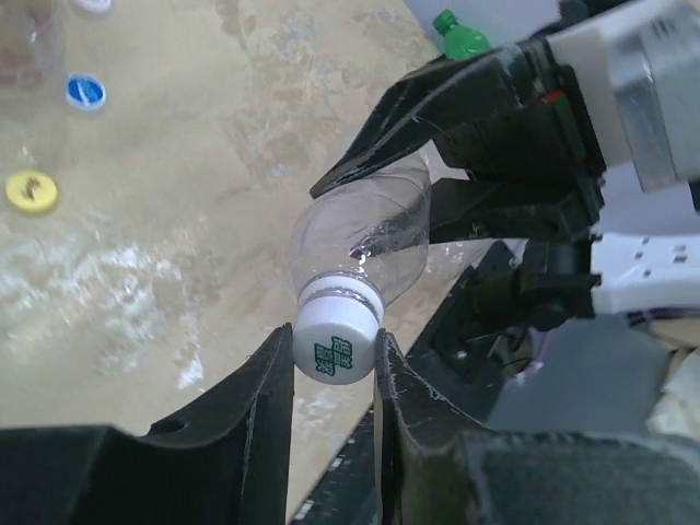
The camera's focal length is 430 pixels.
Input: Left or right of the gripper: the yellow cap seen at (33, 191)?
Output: Left.
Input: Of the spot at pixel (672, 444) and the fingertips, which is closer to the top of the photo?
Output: The fingertips.
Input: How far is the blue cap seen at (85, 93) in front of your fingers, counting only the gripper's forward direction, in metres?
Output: 0.238 m.
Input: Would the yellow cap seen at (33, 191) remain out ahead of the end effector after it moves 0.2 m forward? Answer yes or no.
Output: No.
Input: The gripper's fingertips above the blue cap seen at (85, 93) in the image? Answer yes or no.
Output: No.
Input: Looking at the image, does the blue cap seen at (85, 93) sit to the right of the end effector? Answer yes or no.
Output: No.
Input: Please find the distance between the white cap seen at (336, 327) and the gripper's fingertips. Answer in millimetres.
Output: 16 mm.
